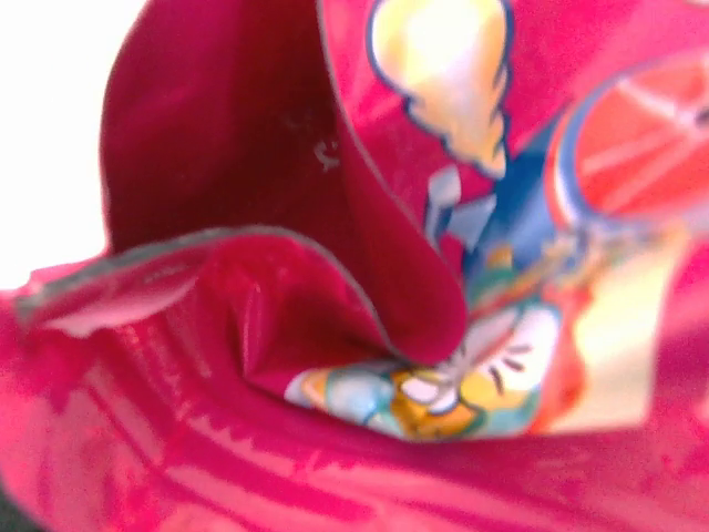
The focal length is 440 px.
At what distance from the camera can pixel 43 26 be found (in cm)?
17.5
